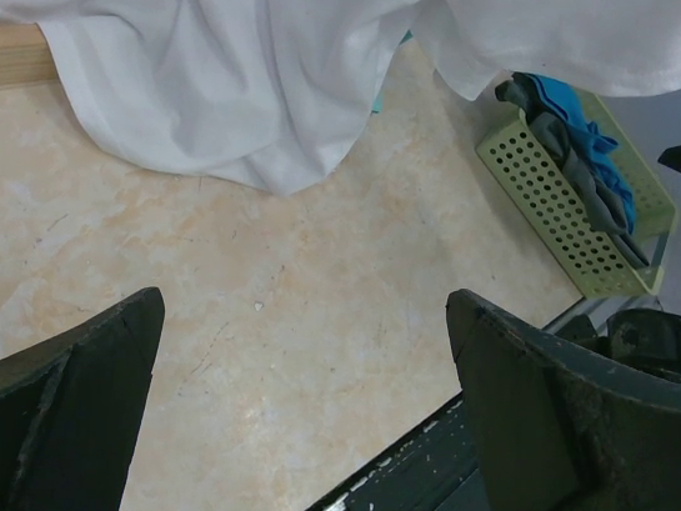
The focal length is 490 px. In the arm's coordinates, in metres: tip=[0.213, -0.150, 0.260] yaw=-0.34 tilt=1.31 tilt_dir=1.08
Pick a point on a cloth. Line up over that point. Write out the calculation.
Cloth: at (228, 58)
Where the gripper would land: (143, 383)
Offset right in the picture ≈ 0.014 m
Offset up in the picture ≈ 0.230 m
Picture right, in the arm's axes = (cos(yaw), sin(yaw)) = (cos(-0.34), sin(-0.34)) = (0.943, -0.333)
Picture up, in the arm's axes = (-sin(yaw), cos(yaw)) = (0.333, 0.943)
Move = offset right * picture right + offset up * picture up = 0.014 * (0.943, -0.333) + 0.230 * (0.333, 0.943) = (0.090, 0.212) m
Target = tip + move = (0.213, -0.150) + (0.090, 0.212) = (0.303, 0.062) m
Distance to move = sqrt(0.090^2 + 0.212^2) = 0.230 m
Lined up before moving (within 0.02 m)? 0.230 >= 0.02, so no
